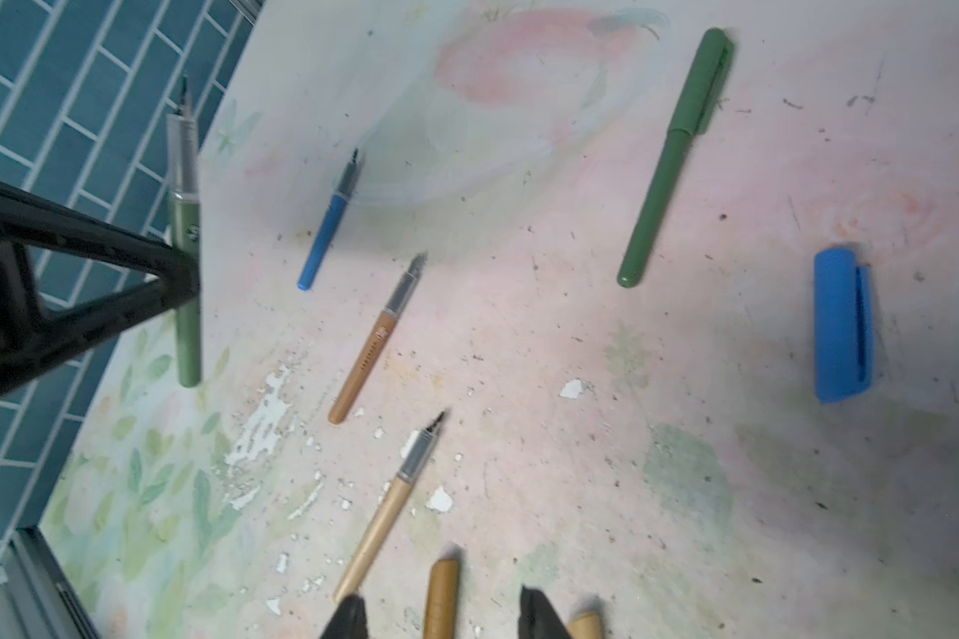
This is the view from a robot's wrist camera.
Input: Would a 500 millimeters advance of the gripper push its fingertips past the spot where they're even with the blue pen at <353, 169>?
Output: Yes
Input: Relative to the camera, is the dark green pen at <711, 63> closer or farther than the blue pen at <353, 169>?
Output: Closer
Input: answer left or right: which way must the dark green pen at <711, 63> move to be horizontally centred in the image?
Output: Left
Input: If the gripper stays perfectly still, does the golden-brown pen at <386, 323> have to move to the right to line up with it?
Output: Yes
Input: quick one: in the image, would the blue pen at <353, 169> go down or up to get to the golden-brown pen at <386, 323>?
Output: Down
